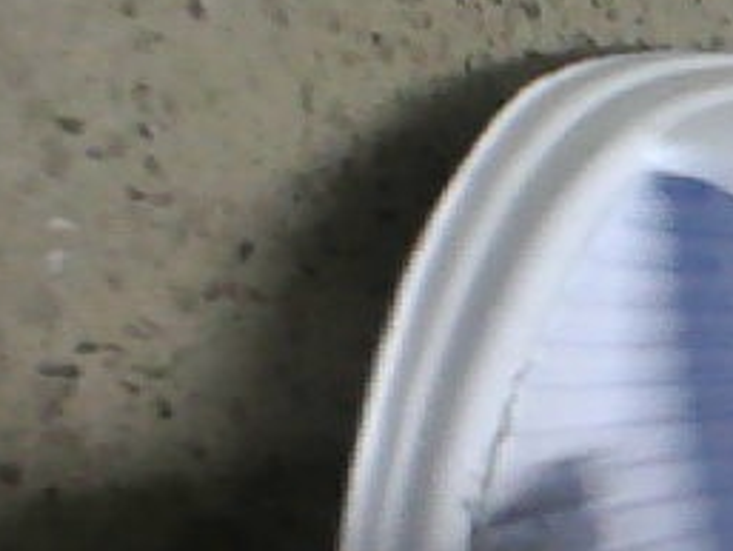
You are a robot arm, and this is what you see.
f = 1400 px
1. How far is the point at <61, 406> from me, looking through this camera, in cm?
Maybe 12.8cm.
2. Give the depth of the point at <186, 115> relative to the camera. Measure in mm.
Around 138mm.
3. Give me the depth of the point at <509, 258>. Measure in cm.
12.5cm or so.
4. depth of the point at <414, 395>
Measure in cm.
About 11.7cm.
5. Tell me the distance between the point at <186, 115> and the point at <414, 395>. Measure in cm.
Close to 3.9cm.
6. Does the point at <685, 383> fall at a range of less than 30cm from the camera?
yes
